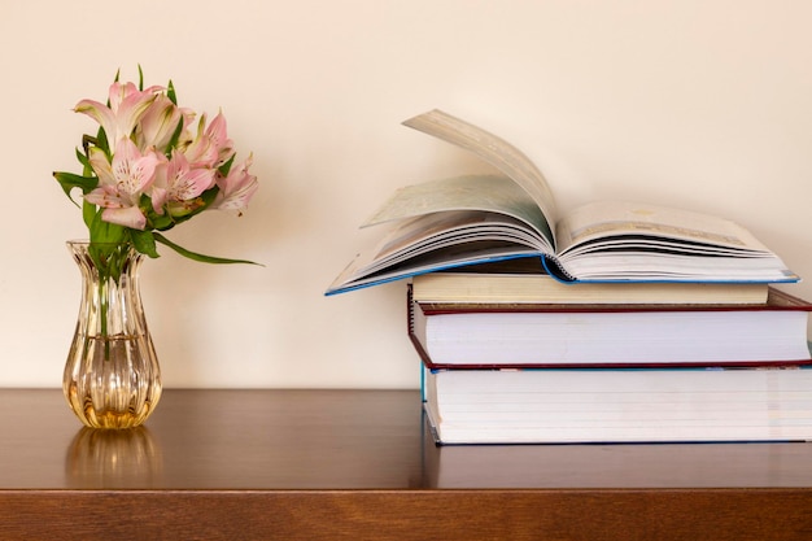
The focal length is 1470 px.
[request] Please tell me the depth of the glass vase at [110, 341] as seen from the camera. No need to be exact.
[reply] around 1.3 metres
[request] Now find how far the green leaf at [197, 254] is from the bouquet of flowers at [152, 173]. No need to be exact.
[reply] around 0.1 metres
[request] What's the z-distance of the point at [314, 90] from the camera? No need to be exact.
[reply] around 1.4 metres
